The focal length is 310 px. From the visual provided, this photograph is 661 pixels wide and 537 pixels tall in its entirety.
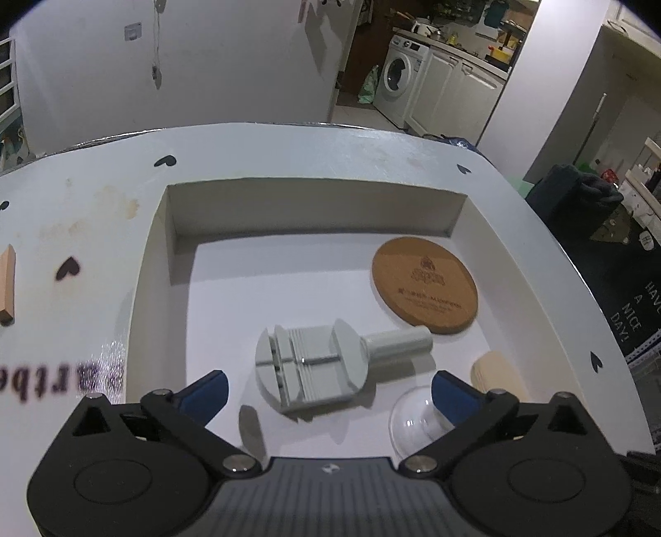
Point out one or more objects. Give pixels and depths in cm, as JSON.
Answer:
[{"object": "round cork coaster", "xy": [425, 285], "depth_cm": 24.2}, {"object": "shallow white tray", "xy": [313, 207], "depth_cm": 24.8}]

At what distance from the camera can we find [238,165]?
0.310 m

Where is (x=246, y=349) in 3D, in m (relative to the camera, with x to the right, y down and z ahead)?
(-0.054, 0.031, 0.191)

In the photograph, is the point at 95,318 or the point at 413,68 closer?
the point at 95,318

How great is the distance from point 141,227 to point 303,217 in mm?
148

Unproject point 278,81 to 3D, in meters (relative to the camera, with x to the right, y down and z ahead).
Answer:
(-0.166, -0.709, 0.800)

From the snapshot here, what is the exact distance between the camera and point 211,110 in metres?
0.815

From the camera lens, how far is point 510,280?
23.1cm

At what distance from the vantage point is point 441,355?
0.217 m

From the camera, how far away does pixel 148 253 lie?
16.3 cm

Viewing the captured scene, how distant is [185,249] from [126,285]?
57 mm

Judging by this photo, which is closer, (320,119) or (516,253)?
(516,253)

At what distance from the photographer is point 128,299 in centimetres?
19.3

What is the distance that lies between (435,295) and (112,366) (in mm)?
245

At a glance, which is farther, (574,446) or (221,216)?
(221,216)

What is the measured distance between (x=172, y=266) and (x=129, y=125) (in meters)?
0.949

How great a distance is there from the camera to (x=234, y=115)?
0.855 meters

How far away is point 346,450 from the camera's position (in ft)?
0.545
